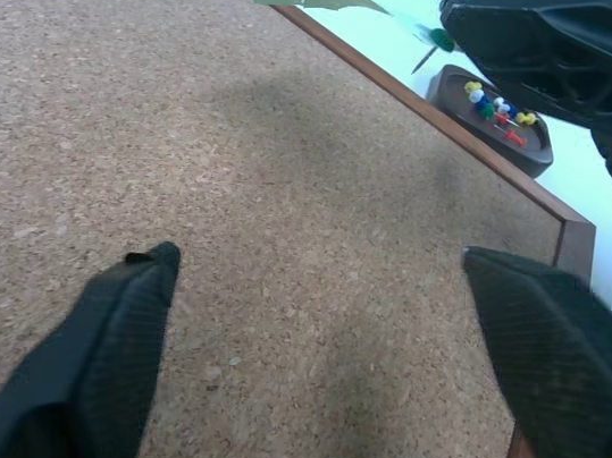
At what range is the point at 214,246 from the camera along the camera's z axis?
0.135 metres

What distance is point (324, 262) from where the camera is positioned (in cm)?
15.1

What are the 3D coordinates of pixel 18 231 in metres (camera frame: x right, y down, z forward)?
(-0.074, 0.001, 0.111)

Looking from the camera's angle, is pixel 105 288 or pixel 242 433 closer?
pixel 105 288

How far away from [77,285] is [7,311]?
1.6 centimetres

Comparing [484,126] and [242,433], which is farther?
[484,126]

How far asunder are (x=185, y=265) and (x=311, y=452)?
5.9 cm

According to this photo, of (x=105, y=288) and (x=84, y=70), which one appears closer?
(x=105, y=288)

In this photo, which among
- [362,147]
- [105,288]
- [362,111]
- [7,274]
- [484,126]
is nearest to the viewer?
[105,288]

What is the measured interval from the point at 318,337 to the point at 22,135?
0.356 ft

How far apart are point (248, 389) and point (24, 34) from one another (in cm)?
15.4

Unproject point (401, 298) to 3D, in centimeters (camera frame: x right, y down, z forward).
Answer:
(3.3, 2.4, 15.6)

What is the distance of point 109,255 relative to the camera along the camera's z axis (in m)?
0.118

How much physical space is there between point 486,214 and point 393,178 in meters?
0.051

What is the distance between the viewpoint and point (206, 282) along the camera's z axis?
0.413 ft

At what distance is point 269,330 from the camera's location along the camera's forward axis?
4.93 inches

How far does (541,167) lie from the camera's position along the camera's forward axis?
28.9 cm

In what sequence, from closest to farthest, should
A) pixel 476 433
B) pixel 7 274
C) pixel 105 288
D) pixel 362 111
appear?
pixel 105 288 → pixel 7 274 → pixel 476 433 → pixel 362 111

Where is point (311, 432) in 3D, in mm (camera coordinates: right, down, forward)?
(1, 51, 112)

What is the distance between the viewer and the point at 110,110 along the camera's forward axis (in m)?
0.154

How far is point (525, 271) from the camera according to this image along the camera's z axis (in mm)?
82

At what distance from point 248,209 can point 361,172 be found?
0.063 meters

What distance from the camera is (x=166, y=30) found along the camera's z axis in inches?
8.02
